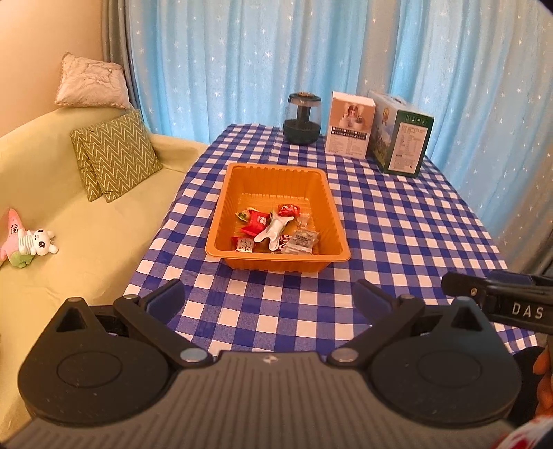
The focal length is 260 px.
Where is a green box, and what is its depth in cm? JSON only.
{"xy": [400, 133], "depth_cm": 63.1}
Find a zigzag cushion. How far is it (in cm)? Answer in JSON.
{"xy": [118, 147], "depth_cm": 107.0}
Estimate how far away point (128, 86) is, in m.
1.21
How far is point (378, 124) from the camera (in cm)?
73.7
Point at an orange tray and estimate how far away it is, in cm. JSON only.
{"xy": [256, 186], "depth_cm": 57.9}
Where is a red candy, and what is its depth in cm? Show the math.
Location: (285, 209)
Opposite edges: (278, 209), (299, 211)
Apparent size = sqrt((299 - 278)^2 + (211 - 209)^2) = 21 px
True size: about 4.5 cm
Distance = focal length * true size / apparent size = 260 * 4.5 / 21 = 55.7 cm
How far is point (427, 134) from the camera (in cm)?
61.9
